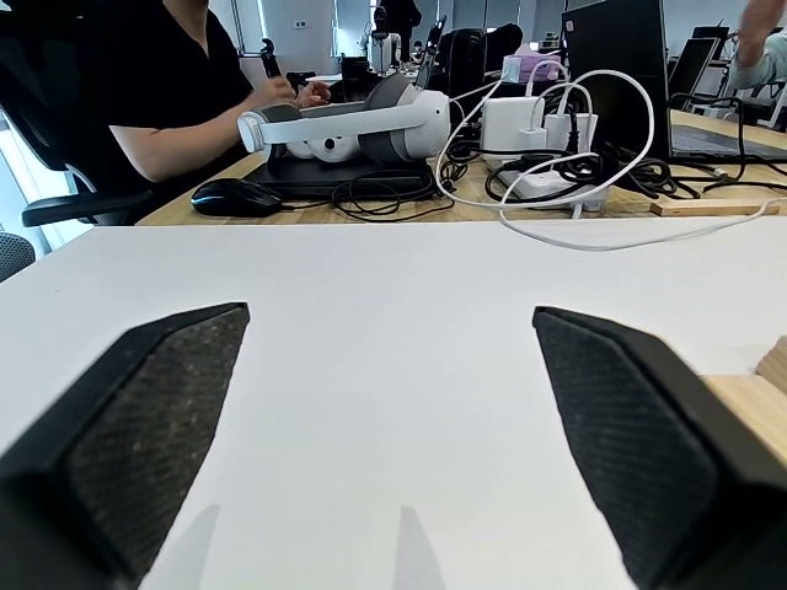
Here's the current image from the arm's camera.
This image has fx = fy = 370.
Prompt: What's the physical length of the mouse, in inches? Number only.
Response: 5

Prompt: Tell me which of the white headset and the person is more distant from the lens.
Response: person

Prompt: What's the actual width across the mouse, in inches? Number only.
Response: 2

Prompt: What's the camera depth reading for the wooden desk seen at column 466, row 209, in inches? Number only.
Response: 18

Prompt: Tell me how far into the scene the mouse sits, measured from the camera. (in inches) Number only.
Response: 18

